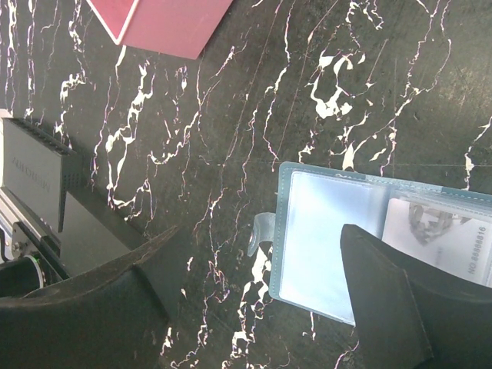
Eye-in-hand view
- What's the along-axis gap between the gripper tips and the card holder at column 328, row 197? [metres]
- The card holder at column 328, row 197 is 0.051 meters ahead.
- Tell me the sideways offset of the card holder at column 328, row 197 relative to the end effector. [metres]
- Maybe 0.041 meters right.
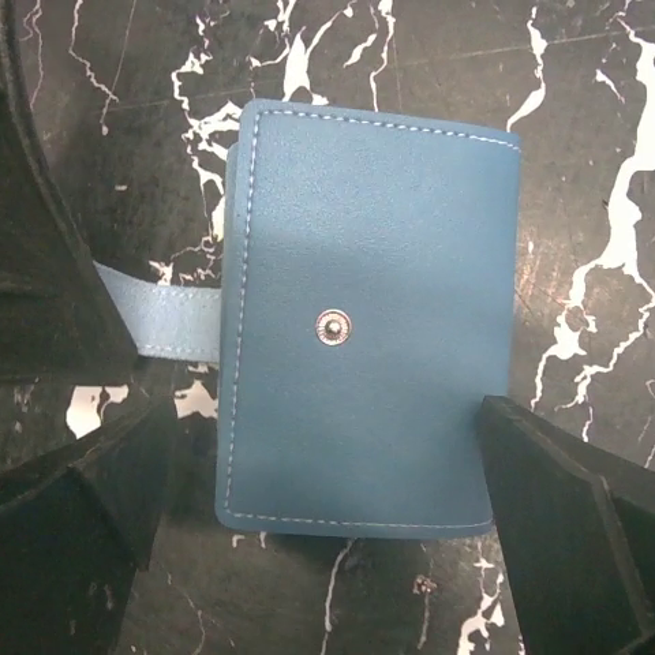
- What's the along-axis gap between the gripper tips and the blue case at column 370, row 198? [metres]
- The blue case at column 370, row 198 is 0.035 meters ahead.
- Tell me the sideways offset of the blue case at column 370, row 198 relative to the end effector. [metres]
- Maybe 0.011 meters right.
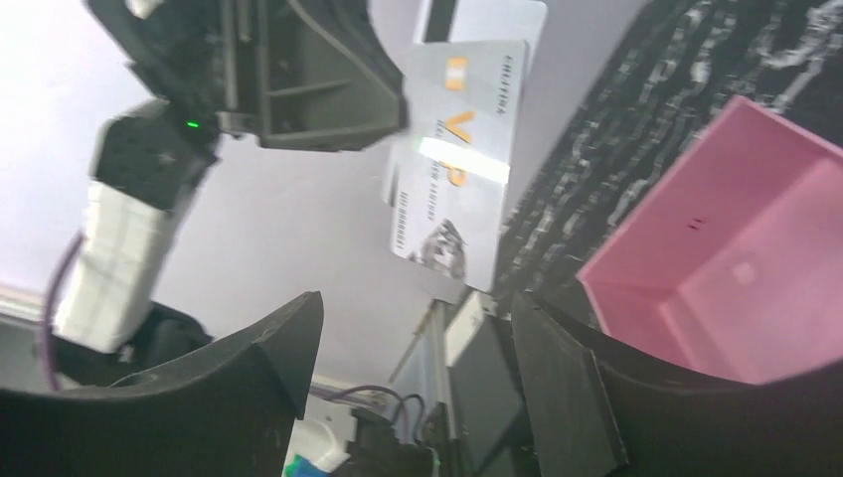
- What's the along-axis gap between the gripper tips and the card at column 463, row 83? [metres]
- The card at column 463, row 83 is 0.056 meters ahead.
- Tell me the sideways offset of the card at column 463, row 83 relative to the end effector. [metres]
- Maybe 0.017 meters right.
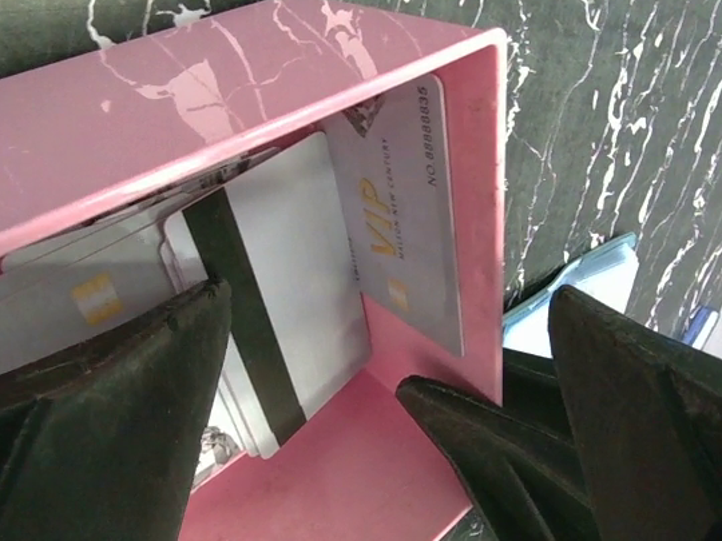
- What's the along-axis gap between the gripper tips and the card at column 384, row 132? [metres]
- The card at column 384, row 132 is 0.030 meters ahead.
